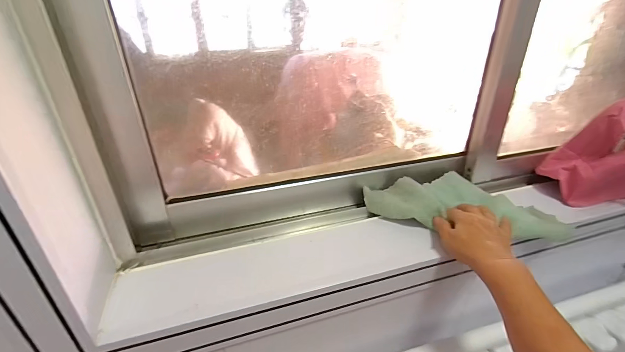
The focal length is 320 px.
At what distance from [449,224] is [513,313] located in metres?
0.153

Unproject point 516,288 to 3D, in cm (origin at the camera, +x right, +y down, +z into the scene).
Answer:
(22.8, 12.6, 35.8)

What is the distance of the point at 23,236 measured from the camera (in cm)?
27.4

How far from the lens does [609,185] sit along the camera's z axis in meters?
0.545

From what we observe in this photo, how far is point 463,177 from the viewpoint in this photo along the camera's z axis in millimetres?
595

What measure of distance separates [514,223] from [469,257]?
0.146 m

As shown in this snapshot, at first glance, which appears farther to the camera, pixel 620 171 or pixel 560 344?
pixel 620 171

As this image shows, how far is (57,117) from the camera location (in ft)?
1.158

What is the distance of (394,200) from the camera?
0.533 metres

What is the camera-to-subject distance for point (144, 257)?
467mm

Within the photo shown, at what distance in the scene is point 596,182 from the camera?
53.9cm

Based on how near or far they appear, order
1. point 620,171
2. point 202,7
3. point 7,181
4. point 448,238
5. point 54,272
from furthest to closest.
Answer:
point 620,171, point 448,238, point 202,7, point 54,272, point 7,181

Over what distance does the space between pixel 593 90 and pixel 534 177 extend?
0.187 meters

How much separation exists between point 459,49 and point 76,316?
3.064 ft

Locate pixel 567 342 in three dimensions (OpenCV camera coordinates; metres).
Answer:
(0.249, 0.162, 0.312)

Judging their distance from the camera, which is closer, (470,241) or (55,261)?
(55,261)

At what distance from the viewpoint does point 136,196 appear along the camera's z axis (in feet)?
1.624

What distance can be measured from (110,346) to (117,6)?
38.5 cm

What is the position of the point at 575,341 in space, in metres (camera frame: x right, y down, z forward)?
(0.257, 0.162, 0.314)

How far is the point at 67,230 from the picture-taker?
334 mm

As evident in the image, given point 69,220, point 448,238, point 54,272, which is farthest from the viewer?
point 448,238

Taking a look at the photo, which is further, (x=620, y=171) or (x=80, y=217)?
(x=620, y=171)

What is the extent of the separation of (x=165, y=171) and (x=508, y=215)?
58.1 cm
